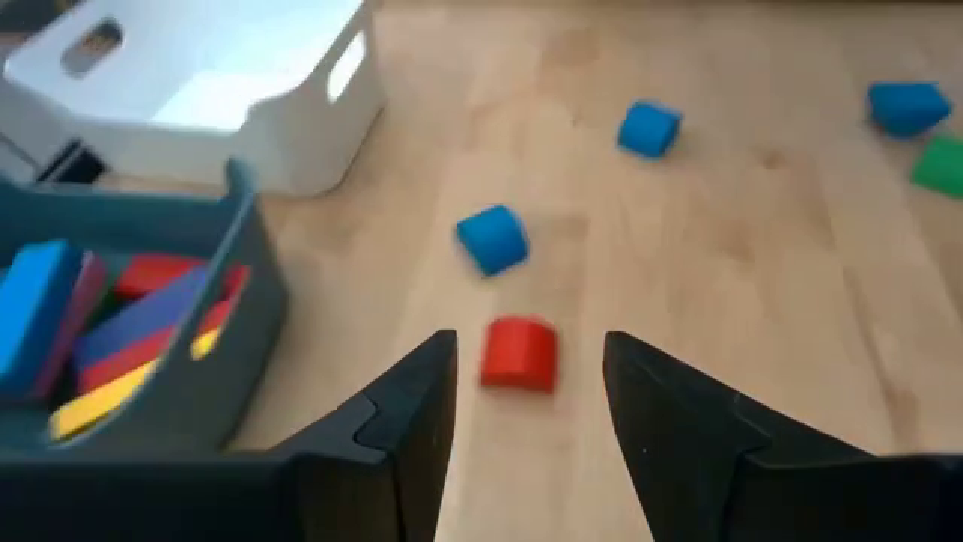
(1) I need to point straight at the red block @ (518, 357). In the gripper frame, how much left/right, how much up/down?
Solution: The sideways and vertical offset from the gripper's axis to the red block @ (518, 357) is 0.005 meters right and 0.057 meters down.
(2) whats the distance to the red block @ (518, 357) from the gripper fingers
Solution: Measured from the fingertips, the red block @ (518, 357) is 0.118 meters away.
